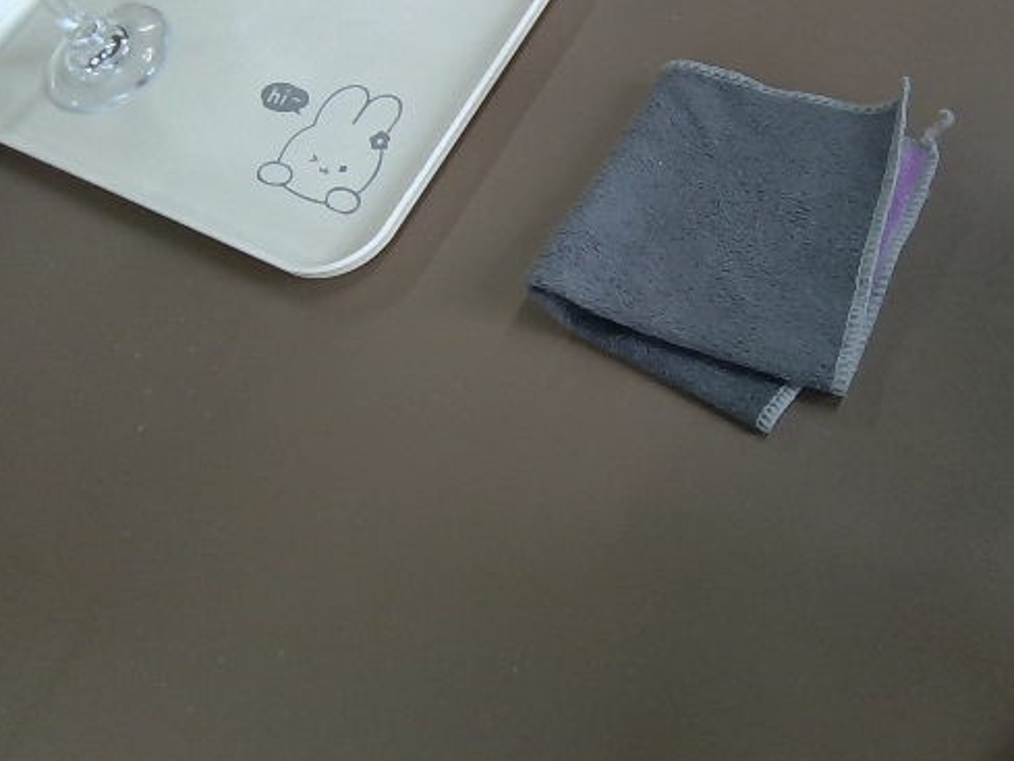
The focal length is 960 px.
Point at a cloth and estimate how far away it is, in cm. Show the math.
Location: (726, 256)
Edge pixels: (618, 143), (886, 283)
Span in the image = sqrt((886 - 618)^2 + (283 - 143)^2) = 302 px
Real span ≈ 12.1 cm
Depth = focal length * real span / span in the image = 960 * 12.1 / 302 = 38.5 cm
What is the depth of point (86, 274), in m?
0.440
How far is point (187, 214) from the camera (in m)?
0.441
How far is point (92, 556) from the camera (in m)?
0.376
